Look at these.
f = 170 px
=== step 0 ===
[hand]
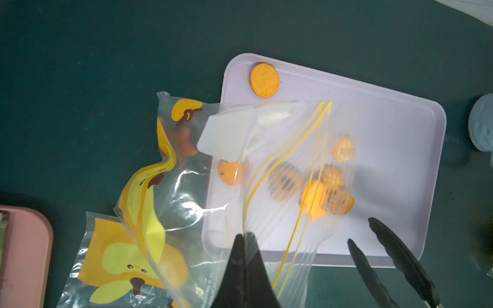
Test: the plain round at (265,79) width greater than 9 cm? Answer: No
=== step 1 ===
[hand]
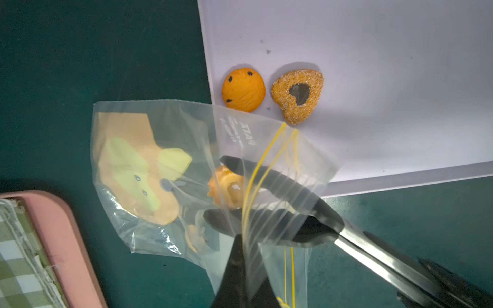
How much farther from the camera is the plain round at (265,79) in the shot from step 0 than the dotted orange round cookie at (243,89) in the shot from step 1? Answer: 7.1 cm
